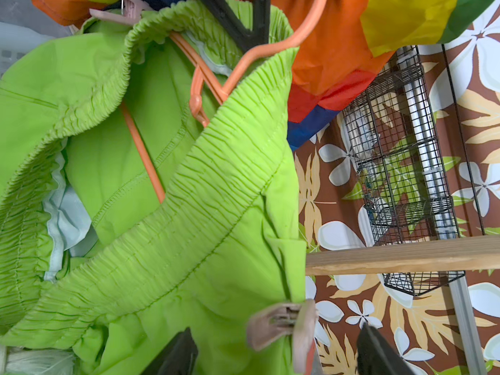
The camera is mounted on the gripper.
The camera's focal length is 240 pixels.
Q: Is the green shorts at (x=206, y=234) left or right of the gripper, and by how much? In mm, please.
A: 45 mm to the left to line up with the green shorts at (x=206, y=234).
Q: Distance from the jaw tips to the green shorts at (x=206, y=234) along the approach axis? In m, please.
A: 0.065 m in the pointing direction.
